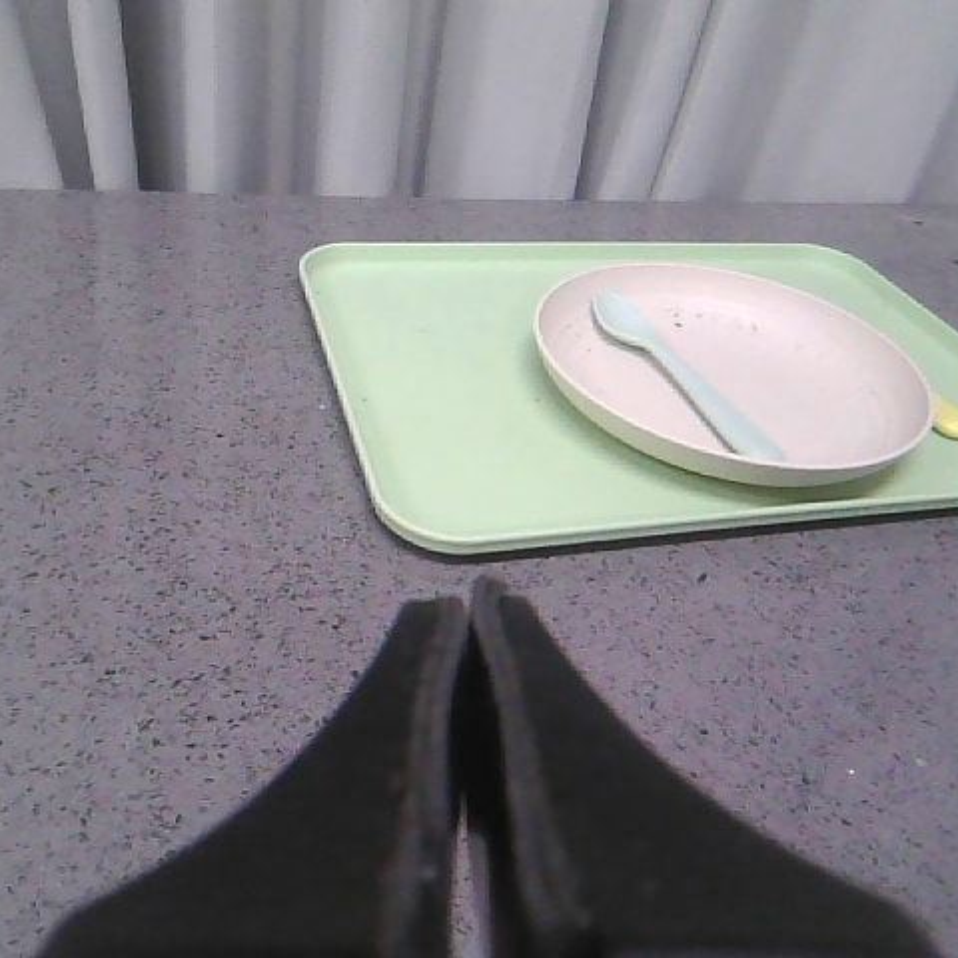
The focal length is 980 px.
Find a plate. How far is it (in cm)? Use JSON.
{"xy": [829, 388], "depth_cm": 52.3}
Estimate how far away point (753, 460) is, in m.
0.413
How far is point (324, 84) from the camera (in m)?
0.644
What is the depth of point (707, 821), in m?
0.072
